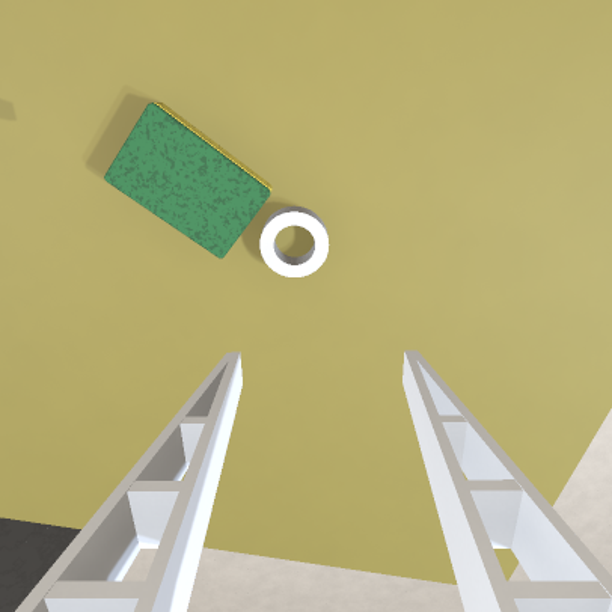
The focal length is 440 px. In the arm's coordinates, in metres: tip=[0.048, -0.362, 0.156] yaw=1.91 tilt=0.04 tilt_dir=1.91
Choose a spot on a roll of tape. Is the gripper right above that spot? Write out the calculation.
Roll of tape: at (284, 260)
Spot straight below the gripper: (308, 191)
Error right in the image ≈ -0.020 m
Error up in the image ≈ -0.051 m
Image right, in the arm's axes = (cos(yaw), sin(yaw)) = (cos(1.91), sin(1.91)) = (-0.333, 0.943)
Image up, in the arm's axes = (-sin(yaw), cos(yaw)) = (-0.943, -0.333)
Move = error right * image right + error up * image up = -0.020 * (-0.333, 0.943) + (-0.051) * (-0.943, -0.333) = (0.055, -0.002) m
Target = tip + move = (0.048, -0.362) + (0.055, -0.002) = (0.103, -0.364) m
Length of the move = sqrt(0.055^2 + (-0.002)^2) = 0.055 m
Lined up (within 0.02 m)? 0.055 >= 0.02, so no
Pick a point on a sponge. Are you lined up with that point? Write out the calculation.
Sponge: at (187, 180)
Spot straight below the gripper: (308, 191)
Error right in the image ≈ -0.085 m
Error up in the image ≈ 0.014 m
Image right, in the arm's axes = (cos(yaw), sin(yaw)) = (cos(1.91), sin(1.91)) = (-0.333, 0.943)
Image up, in the arm's axes = (-sin(yaw), cos(yaw)) = (-0.943, -0.333)
Move = error right * image right + error up * image up = -0.085 * (-0.333, 0.943) + 0.014 * (-0.943, -0.333) = (0.015, -0.085) m
Target = tip + move = (0.048, -0.362) + (0.015, -0.085) = (0.063, -0.447) m
Length of the move = sqrt(0.015^2 + (-0.085)^2) = 0.086 m
Lined up (within 0.02 m)? 0.086 >= 0.02, so no
